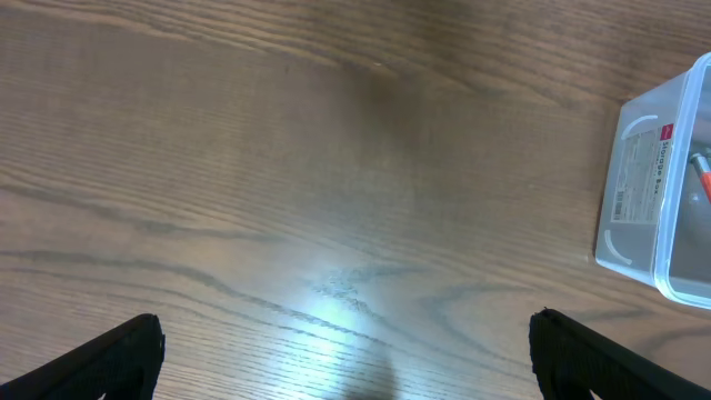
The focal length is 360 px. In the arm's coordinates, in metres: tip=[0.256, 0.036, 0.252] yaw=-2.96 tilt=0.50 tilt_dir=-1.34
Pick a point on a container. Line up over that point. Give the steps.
Container: pixel (652, 248)
Where the gripper would land: (362, 245)
Error right in the picture ≈ 0.206 m
Error up in the picture ≈ 0.010 m
Picture right, in the arm's axes = (cos(yaw), sin(yaw)) = (cos(-2.96), sin(-2.96)) = (-0.984, -0.181)
Picture up, in the arm's axes = (-sin(yaw), cos(yaw)) = (0.181, -0.984)
Move = error right × picture right + error up × picture up = 0.206 × (-0.984, -0.181) + 0.010 × (0.181, -0.984) = (-0.201, -0.047) m
New position = tip + move = (0.256, 0.036) + (-0.201, -0.047) = (0.055, -0.011) m
Length of the move = √((-0.201)² + (-0.047)²) = 0.206 m
Already lined up (within 0.02 m)? 0.206 ≥ 0.02, so no
